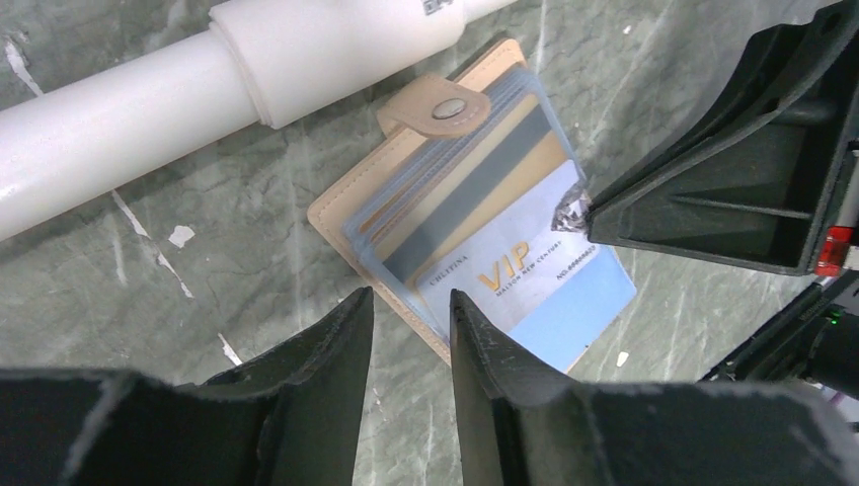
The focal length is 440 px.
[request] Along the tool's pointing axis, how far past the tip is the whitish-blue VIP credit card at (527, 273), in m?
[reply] Something like 0.031 metres.
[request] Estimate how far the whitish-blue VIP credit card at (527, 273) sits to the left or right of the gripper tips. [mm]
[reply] It comes to 49 millimetres to the right.
